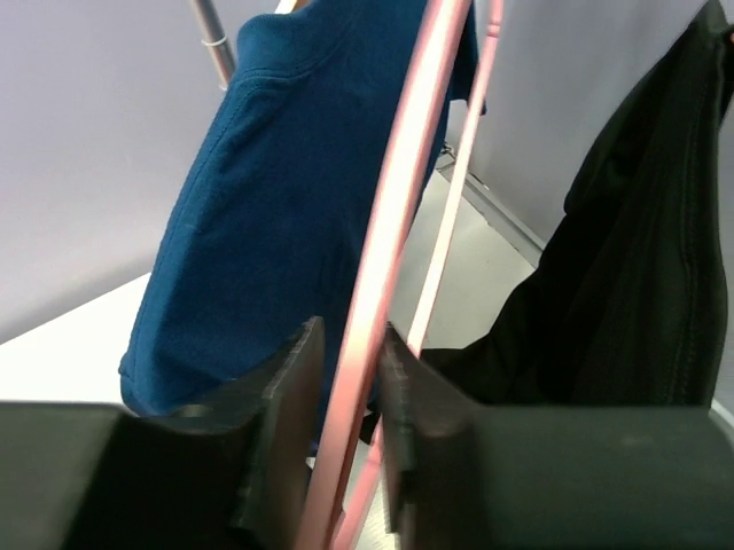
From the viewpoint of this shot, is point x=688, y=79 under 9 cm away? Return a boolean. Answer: False
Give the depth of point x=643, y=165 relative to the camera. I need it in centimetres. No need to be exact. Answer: About 27 cm
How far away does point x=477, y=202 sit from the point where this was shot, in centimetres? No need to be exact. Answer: About 66 cm
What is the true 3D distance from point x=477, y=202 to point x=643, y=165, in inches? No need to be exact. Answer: About 15 in
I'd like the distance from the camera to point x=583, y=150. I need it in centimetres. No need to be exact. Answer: About 49 cm
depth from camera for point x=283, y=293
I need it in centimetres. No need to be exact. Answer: About 22 cm
